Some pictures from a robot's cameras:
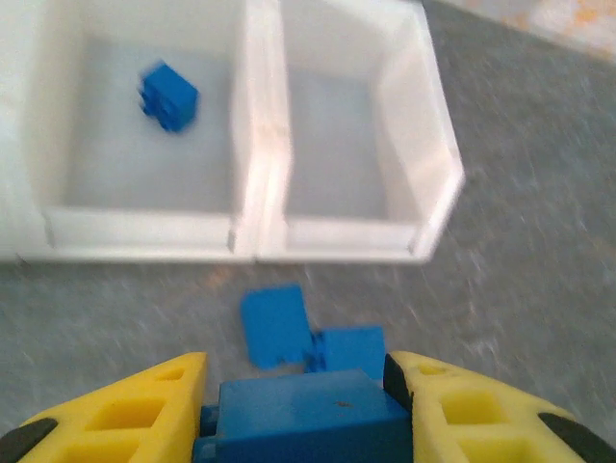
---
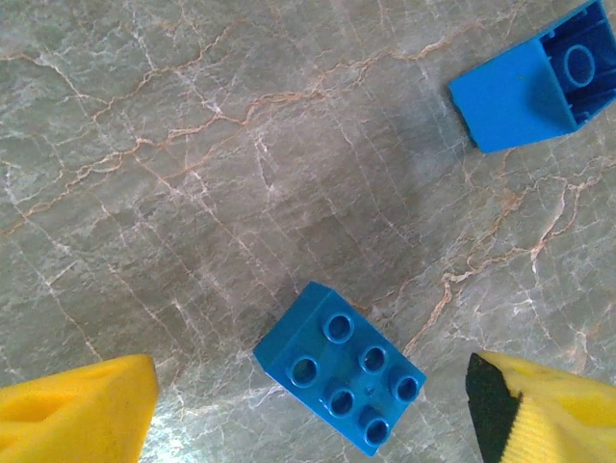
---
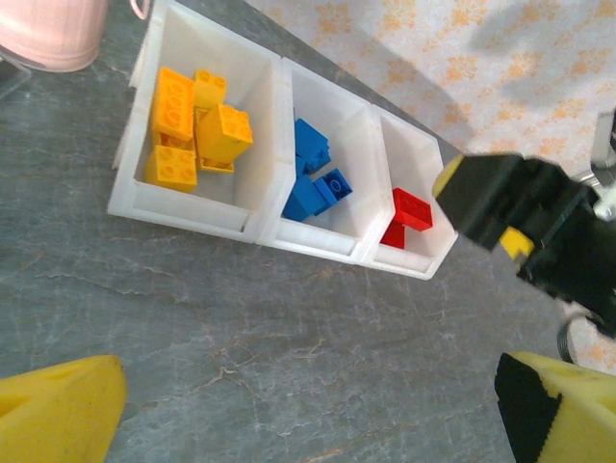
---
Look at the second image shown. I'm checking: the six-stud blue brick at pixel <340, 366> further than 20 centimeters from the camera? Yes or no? no
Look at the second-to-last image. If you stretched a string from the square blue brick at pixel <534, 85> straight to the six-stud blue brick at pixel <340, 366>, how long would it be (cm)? Approximately 10.6 centimeters.
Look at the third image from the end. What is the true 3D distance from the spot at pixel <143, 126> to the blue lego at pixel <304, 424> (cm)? ~24.2 centimeters
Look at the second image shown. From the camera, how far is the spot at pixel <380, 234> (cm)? Roughly 14.2 centimeters from the viewpoint.
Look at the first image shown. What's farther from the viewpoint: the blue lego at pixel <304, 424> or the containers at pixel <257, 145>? It would be the containers.
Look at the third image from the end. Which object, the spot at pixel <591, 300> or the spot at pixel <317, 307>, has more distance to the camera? Probably the spot at pixel <591, 300>.
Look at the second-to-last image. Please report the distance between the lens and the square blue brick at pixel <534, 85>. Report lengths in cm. It's roughly 11.8 centimeters from the lens.
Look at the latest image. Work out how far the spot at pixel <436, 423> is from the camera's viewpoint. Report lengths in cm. The spot at pixel <436, 423> sits about 42.1 centimeters away.
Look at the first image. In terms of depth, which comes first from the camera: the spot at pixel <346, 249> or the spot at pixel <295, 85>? The spot at pixel <346, 249> is closer.
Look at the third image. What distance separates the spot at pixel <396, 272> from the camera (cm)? Looks like 43.4 centimeters.
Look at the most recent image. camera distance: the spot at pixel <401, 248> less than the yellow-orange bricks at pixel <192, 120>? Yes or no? no
